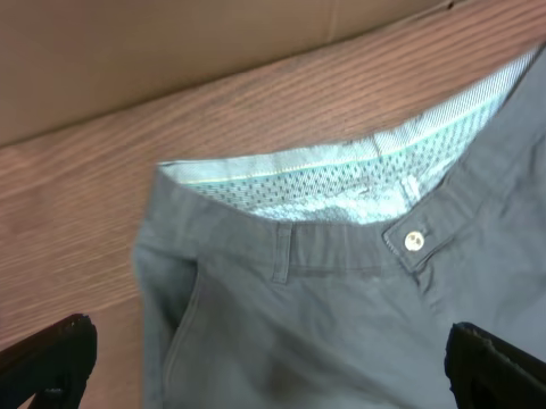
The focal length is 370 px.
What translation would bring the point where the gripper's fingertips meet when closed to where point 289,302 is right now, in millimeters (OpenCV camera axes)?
(15, 47, 210)

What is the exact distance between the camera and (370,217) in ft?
1.04

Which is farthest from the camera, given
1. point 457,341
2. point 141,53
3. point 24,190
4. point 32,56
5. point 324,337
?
point 24,190

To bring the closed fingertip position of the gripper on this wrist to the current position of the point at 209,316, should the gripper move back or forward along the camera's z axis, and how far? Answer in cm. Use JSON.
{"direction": "forward", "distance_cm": 20.9}

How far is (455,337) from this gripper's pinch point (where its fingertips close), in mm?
47

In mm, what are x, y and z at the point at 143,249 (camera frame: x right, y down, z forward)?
(-110, 38, 315)

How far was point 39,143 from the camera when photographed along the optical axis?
0.33 meters

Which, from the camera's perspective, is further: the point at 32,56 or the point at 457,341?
the point at 32,56

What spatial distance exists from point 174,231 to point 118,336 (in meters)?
0.10

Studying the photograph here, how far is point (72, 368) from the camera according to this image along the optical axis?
3.36 inches

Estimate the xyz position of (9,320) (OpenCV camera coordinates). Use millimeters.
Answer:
(-220, 97, 305)

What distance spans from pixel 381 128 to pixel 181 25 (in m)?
0.19

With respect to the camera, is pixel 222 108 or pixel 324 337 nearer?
pixel 324 337

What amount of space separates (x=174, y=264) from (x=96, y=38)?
17.9cm

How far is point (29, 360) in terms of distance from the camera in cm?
7.0

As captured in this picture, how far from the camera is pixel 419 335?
29.9 cm

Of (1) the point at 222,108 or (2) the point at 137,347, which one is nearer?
(2) the point at 137,347

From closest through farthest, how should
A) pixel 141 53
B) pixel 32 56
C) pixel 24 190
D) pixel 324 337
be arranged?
1. pixel 32 56
2. pixel 141 53
3. pixel 324 337
4. pixel 24 190

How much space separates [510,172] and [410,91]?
11.3 centimetres

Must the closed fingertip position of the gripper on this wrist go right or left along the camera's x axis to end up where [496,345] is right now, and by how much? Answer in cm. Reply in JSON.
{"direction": "right", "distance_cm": 4.8}

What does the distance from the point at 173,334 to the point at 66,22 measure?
0.777 ft

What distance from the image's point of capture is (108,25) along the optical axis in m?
0.24

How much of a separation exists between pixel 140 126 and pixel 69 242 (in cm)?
11.8

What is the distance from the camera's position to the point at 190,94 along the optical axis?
340 millimetres

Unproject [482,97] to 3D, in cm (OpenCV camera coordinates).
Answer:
(19.2, -9.8, 33.5)

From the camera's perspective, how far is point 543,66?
1.117 feet

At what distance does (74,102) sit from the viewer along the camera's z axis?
30.6 cm
